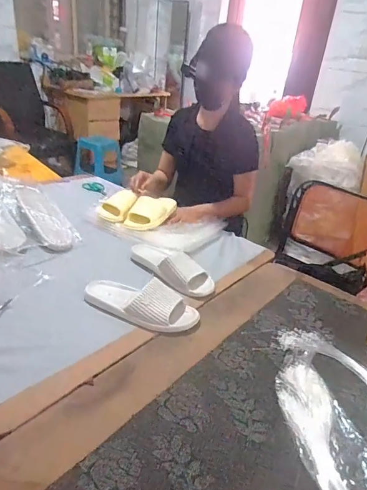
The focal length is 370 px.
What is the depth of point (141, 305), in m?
0.826
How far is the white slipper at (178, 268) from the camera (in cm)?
101.8
